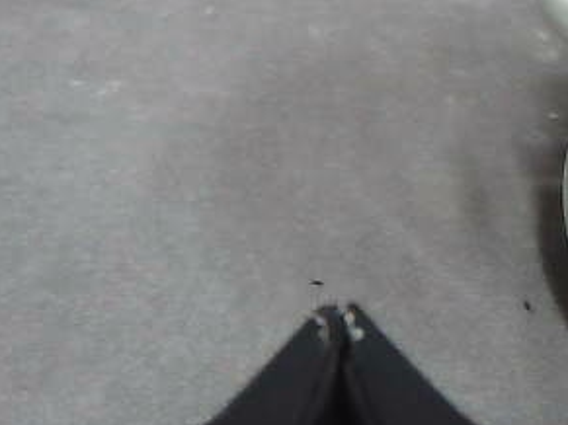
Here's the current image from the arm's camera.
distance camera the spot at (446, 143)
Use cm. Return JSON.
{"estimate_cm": 38.2}
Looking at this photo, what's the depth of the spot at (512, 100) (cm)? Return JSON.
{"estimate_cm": 41.3}
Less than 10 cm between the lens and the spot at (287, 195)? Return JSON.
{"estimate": false}
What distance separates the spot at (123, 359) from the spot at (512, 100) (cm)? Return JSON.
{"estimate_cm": 22.9}
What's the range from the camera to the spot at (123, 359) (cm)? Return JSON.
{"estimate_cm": 27.8}
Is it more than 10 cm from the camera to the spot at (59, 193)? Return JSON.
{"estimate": true}
